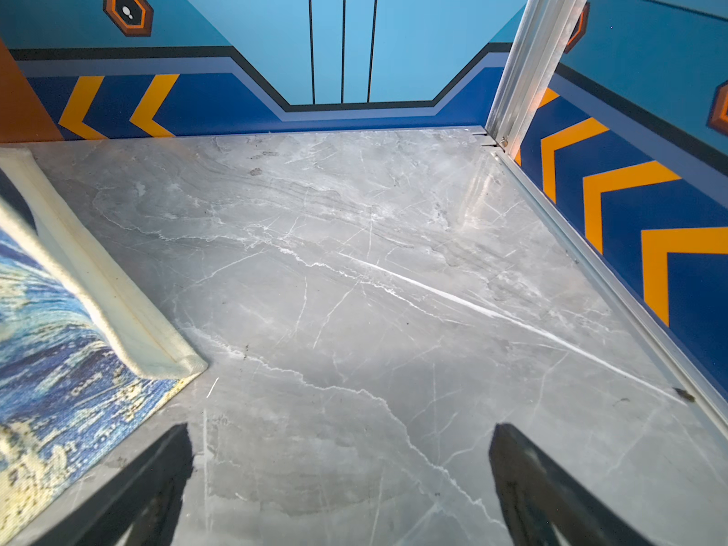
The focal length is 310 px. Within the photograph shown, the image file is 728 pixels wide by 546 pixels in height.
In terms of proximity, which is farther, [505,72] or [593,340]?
[505,72]

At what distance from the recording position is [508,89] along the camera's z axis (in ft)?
1.359

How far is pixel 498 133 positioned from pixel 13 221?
490mm

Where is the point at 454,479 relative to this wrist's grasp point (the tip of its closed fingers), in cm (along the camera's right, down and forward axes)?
(5.1, 4.8, 6.3)

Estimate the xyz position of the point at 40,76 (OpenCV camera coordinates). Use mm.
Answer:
(-369, -209, 317)

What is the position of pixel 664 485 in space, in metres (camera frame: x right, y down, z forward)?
(0.150, 0.099, 0.168)

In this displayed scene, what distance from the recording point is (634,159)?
30.2cm

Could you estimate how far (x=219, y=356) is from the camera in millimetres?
187

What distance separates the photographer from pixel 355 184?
31.2 centimetres

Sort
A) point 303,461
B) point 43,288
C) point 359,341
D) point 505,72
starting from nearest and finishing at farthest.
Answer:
point 43,288 < point 303,461 < point 359,341 < point 505,72

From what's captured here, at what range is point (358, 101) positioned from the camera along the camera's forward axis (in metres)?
0.404

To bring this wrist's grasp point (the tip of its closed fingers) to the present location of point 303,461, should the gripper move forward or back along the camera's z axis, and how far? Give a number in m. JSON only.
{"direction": "forward", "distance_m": 0.060}

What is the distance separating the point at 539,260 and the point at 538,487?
0.219 metres

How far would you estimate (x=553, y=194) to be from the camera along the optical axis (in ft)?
1.302

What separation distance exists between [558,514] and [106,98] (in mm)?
512

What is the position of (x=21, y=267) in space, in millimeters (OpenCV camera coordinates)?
(-121, -2, 99)

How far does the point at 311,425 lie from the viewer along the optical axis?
0.548 ft

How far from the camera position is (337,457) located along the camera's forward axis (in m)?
0.159

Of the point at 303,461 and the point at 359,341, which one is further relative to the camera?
the point at 359,341

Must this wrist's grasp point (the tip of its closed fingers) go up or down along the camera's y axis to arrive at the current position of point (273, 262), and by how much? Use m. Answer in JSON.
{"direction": "up", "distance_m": 0.057}

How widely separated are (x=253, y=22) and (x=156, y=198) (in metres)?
0.210

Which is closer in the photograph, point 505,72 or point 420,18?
point 420,18

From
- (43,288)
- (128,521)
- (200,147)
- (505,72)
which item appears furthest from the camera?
(505,72)

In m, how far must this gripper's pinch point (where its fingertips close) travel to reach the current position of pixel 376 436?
0.080

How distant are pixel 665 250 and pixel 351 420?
0.305 metres

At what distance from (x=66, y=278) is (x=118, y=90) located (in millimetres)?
360

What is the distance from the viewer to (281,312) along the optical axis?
210mm
